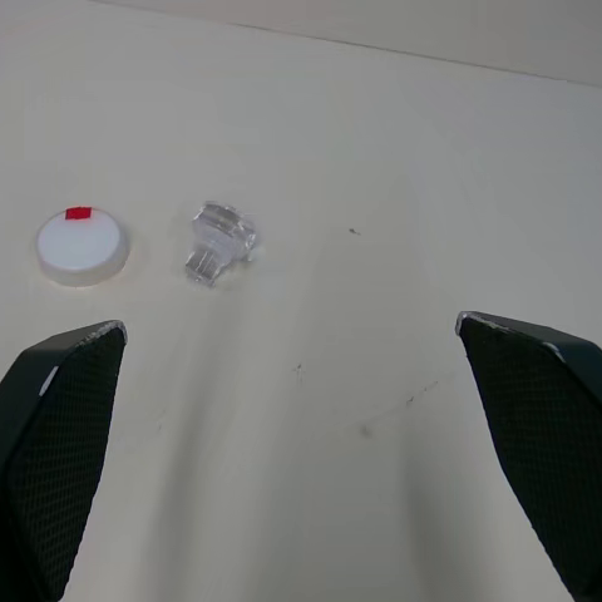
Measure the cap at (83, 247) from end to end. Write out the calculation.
Real size ~ 4.1 cm
Edge pixels: (35, 247), (128, 247)
Apparent size = 128 - 35 = 93 px
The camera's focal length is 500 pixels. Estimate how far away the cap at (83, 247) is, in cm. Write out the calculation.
Distance from the camera = focal length * real size / apparent size = 500 * 4.1 / 93 = 22.0 cm
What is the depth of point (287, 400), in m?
0.194
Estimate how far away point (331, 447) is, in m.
0.183
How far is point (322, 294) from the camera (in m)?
0.227
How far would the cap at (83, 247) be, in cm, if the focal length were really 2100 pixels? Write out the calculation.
Distance from the camera = focal length * real size / apparent size = 2100 * 4.1 / 93 = 92.6 cm
